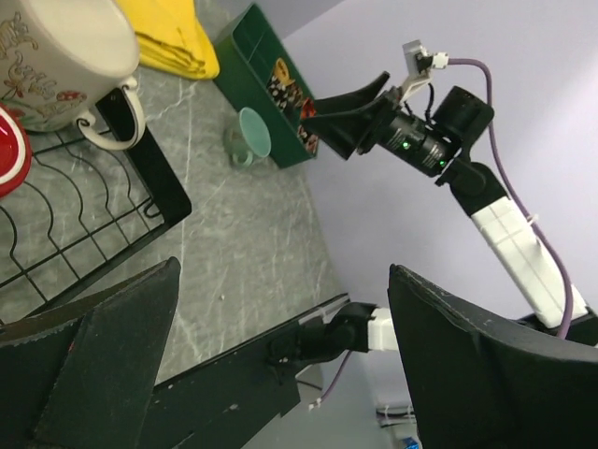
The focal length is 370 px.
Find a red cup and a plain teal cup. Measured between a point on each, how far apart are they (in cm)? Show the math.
Red cup: pixel (15, 147), depth ≈ 24.9 cm
Plain teal cup: pixel (248, 144), depth ≈ 62.6 cm
Offset in the image plane ≈ 13.9 cm
Depth offset = 62.6 - 24.9 = 37.7 cm
Distance = √(offset in the image plane² + depth offset²) = √(13.9² + 37.7²) = 40.2 cm
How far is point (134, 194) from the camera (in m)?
0.46
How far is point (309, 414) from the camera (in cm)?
63.4
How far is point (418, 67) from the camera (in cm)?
44.1
